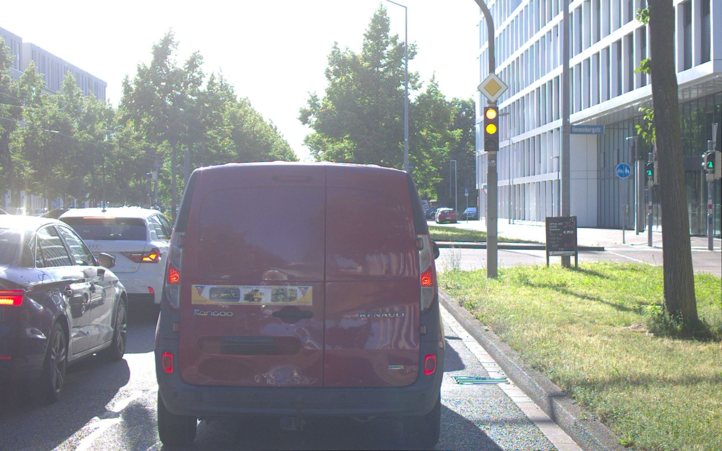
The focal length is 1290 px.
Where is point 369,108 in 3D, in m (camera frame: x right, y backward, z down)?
(0.59, -67.13, -5.80)

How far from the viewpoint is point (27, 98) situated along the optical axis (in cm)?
7686

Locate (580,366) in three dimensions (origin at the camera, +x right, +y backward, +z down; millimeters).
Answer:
(1896, -11033, 1238)

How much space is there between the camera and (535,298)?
18497 mm

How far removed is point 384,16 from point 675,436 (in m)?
61.9

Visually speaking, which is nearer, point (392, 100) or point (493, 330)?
point (493, 330)

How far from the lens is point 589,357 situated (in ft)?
38.1

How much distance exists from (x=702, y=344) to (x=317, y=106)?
2251 inches

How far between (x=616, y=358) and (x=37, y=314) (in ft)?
17.1

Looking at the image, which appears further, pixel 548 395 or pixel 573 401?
pixel 548 395

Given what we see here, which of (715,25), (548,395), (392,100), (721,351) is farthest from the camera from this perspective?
(392,100)

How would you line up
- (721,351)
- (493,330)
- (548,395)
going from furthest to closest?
1. (493,330)
2. (721,351)
3. (548,395)

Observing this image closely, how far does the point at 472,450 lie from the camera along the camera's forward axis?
8.12 m

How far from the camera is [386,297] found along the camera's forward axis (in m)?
7.51

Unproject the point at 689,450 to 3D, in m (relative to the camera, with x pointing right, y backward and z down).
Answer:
(1.87, -7.28, 1.29)

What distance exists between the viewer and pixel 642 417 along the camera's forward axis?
8.48 meters

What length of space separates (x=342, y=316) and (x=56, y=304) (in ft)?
9.66

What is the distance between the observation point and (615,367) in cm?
1091

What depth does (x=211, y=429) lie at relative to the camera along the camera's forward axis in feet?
26.3

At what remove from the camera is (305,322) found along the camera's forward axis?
7.49 m

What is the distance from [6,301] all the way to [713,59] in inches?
1829

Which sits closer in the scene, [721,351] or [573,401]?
[573,401]

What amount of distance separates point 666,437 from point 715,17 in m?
46.8
